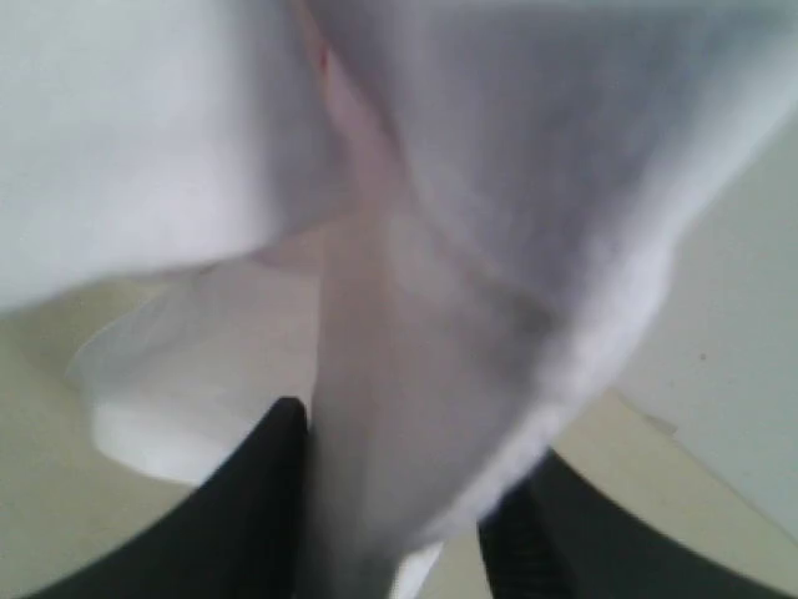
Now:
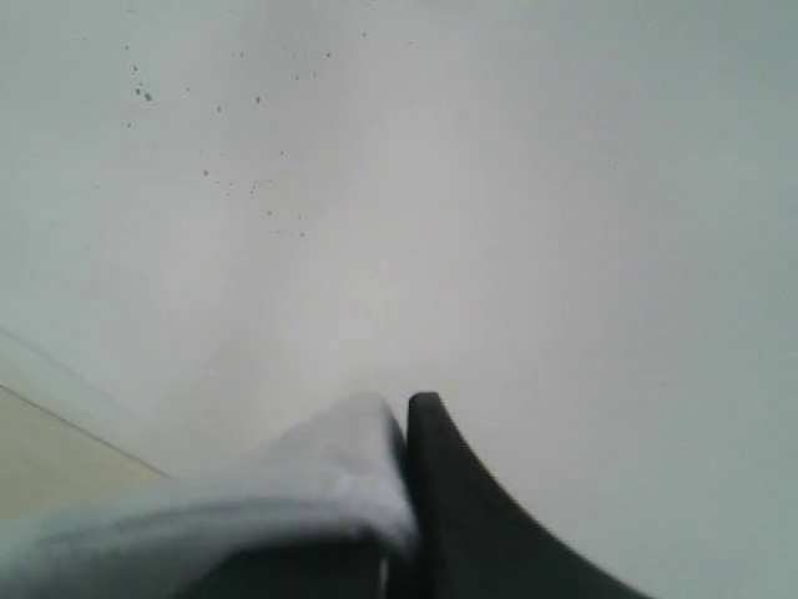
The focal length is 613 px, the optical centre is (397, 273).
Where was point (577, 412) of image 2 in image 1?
out of view
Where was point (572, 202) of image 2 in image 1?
out of view
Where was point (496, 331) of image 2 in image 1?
out of view
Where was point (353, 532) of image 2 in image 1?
on the gripper
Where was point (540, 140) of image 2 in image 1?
out of view
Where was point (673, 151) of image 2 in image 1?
out of view
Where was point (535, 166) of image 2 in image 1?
out of view
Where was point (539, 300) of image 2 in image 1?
out of view
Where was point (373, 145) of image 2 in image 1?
out of view
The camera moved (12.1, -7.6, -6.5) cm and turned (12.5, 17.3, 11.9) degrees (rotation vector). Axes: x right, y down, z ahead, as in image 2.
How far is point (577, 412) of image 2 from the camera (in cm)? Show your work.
In image 1: out of view, so can't triangulate
Depth by eye ~ 43.3 cm
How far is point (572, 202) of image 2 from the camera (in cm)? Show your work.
In image 1: out of view, so can't triangulate
Depth by eye ~ 39.8 cm
